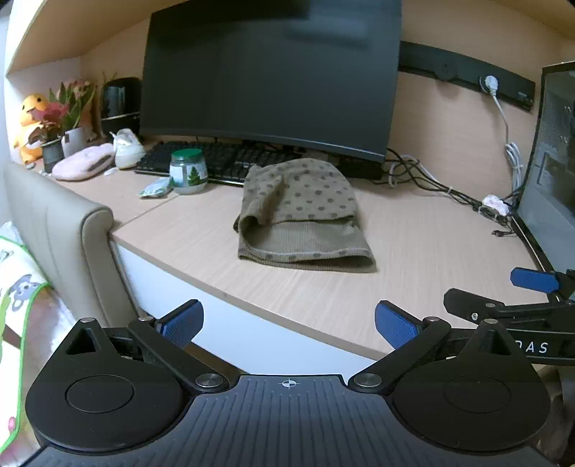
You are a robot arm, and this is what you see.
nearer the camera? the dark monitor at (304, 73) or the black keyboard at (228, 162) the dark monitor
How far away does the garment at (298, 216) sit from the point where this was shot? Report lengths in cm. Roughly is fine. approx. 35 cm
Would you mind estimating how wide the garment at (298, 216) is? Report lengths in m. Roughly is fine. approx. 0.15 m
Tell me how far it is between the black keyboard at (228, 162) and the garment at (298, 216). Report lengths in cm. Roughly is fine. approx. 28 cm
